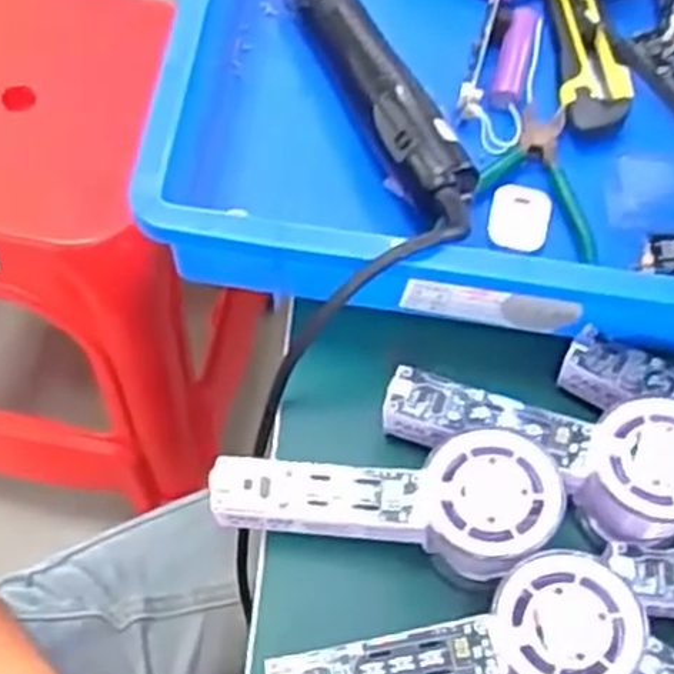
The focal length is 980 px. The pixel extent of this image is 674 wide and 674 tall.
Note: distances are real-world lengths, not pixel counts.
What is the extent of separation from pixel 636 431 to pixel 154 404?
2.276ft

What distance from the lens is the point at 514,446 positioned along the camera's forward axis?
41.8 centimetres

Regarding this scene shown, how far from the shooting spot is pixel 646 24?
2.074 feet

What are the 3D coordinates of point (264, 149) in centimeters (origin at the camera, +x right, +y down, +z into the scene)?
(-4.1, -10.7, 56.0)

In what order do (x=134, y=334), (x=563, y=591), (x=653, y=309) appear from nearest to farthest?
(x=563, y=591) → (x=653, y=309) → (x=134, y=334)

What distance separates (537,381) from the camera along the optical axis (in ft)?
1.67

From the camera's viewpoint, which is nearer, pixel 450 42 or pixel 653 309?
pixel 653 309

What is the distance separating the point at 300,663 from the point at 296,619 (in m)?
0.06

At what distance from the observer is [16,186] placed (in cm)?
85.2

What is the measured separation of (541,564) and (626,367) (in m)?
0.12

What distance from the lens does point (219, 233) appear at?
445mm

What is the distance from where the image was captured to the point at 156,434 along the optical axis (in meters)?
1.07

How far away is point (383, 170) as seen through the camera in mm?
549

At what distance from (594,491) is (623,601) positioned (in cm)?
5.8

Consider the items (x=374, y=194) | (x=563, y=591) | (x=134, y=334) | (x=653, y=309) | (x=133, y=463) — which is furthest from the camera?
(x=133, y=463)

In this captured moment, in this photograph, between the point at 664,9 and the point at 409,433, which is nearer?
the point at 409,433

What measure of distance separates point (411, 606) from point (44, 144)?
1.987ft

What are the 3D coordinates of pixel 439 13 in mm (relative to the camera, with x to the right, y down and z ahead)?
(64, -203, 628)

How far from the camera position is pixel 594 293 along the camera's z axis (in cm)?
44.6

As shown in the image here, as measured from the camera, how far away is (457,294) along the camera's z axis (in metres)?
0.48

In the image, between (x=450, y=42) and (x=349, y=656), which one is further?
(x=450, y=42)

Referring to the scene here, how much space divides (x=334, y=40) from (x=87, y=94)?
1.331ft

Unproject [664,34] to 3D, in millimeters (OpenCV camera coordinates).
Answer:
(195, -180, 605)
